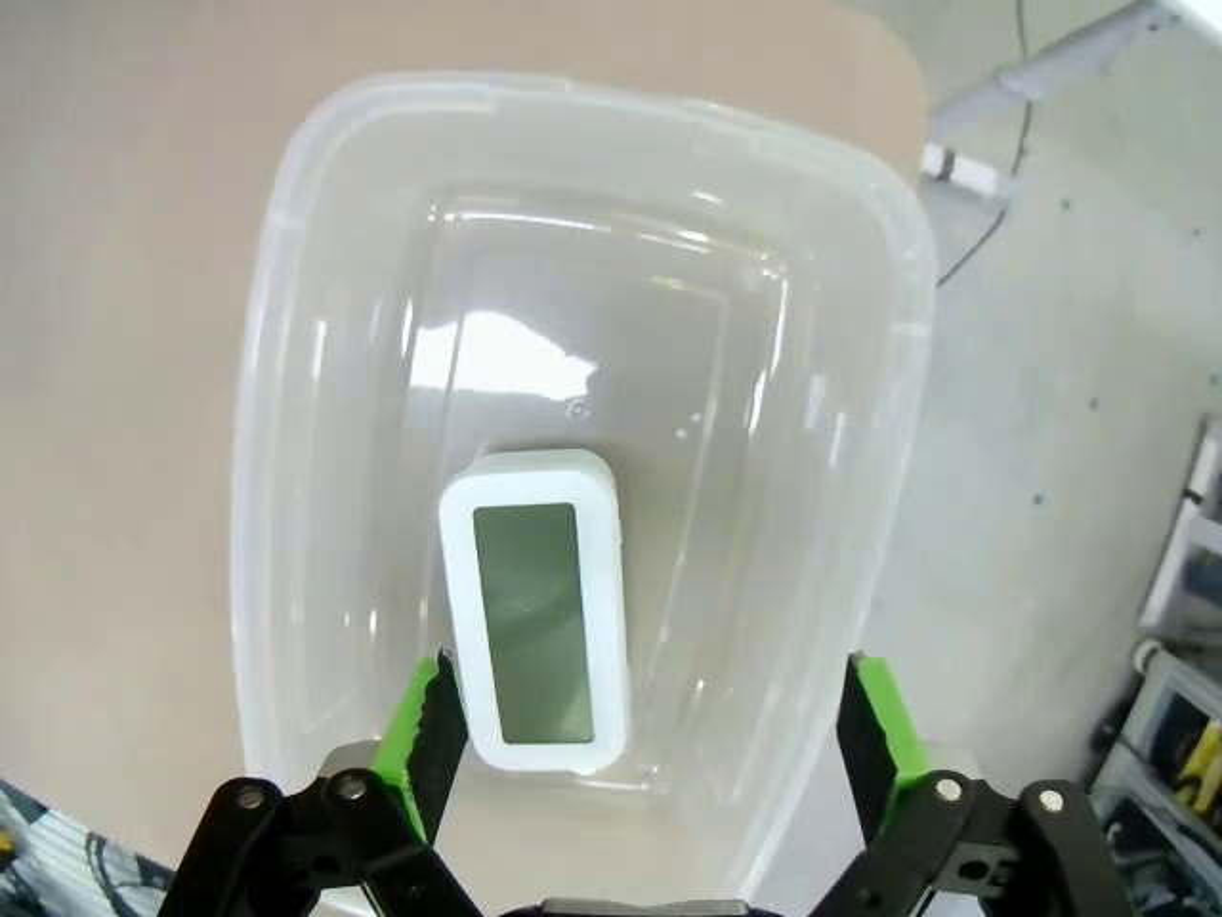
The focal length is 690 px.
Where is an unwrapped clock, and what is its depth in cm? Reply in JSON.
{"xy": [531, 608], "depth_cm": 25.8}
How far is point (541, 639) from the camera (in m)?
0.26
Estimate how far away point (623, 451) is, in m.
0.30
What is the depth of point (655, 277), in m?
0.29
